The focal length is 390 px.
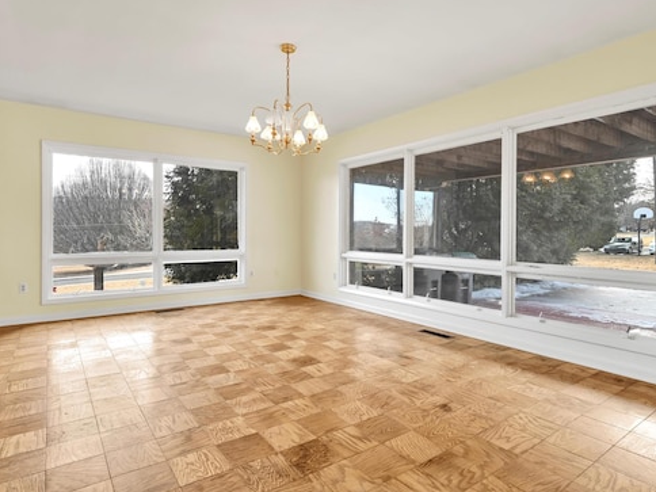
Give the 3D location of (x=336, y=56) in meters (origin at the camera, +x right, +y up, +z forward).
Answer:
(0.07, 1.65, 3.31)

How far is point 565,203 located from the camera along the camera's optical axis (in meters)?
3.62

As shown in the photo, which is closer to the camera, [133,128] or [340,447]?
[340,447]

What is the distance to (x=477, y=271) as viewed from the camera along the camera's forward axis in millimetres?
4288

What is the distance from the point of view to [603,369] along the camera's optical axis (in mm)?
3281

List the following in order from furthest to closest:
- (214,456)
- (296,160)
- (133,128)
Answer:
(296,160), (133,128), (214,456)

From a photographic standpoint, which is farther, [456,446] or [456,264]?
[456,264]

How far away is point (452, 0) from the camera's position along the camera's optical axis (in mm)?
2515

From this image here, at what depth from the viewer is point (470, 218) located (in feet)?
14.4

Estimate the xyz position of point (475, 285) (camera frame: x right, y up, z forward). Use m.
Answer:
(1.64, -0.43, 4.40)

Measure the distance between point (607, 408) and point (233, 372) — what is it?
104 inches

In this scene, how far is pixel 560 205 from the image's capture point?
3651 mm

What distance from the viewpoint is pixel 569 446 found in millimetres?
2151

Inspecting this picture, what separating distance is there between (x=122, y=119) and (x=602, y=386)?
19.7 feet

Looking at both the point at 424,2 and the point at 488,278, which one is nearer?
the point at 424,2

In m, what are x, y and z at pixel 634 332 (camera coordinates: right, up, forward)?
(2.46, -0.69, 3.19)

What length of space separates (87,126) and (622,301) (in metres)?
6.17

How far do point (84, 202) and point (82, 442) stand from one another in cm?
381

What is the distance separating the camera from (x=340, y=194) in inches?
237

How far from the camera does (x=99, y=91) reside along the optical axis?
4.18 metres

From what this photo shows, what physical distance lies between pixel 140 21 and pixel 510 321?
13.6ft

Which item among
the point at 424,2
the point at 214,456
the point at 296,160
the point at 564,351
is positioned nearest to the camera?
the point at 214,456

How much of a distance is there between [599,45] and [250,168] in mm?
4721
